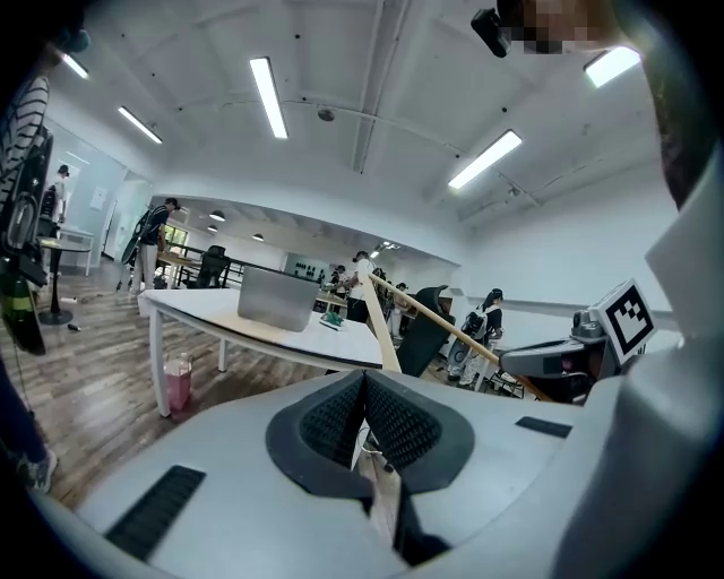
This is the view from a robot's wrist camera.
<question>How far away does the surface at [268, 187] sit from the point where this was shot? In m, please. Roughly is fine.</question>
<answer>3.15</answer>
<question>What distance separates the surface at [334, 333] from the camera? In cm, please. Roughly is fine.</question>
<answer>97</answer>
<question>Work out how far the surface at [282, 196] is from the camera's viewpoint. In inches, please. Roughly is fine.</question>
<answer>127</answer>
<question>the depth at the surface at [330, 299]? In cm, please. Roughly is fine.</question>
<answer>347</answer>
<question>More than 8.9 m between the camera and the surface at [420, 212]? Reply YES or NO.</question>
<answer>NO</answer>
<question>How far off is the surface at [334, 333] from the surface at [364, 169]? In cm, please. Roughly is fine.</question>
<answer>367</answer>
